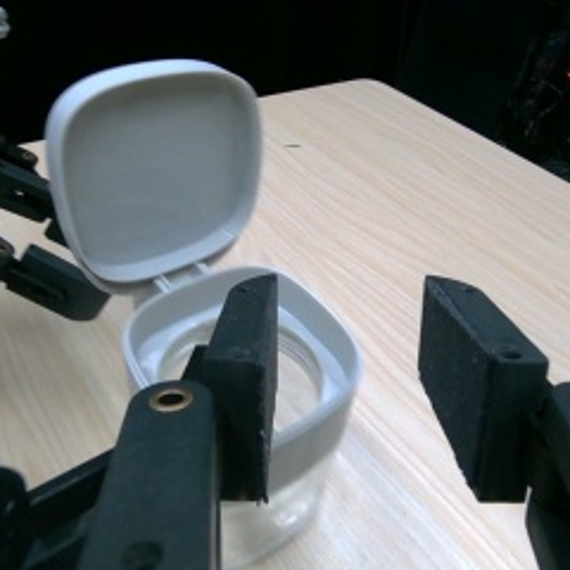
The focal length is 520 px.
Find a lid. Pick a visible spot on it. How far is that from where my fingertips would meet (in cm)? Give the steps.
Where the fingertips would meet: pixel (346, 315), depth: about 11.2 cm
Lid: pixel (153, 124), depth: about 17.2 cm
Ahead = object depth - fingertip depth = 17.2 - 11.2 = 6.0 cm
Right of the fingertips: about -6.0 cm
Down from the fingertips: about -6.0 cm
Total distance = sqrt(ahead^2 + right^2 + down^2) = sqrt(6.0^2 + (-6.0)^2 + (-6.0)^2) = 10.4 cm
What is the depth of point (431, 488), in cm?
26.0
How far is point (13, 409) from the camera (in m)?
0.26
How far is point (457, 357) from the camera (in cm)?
8.5
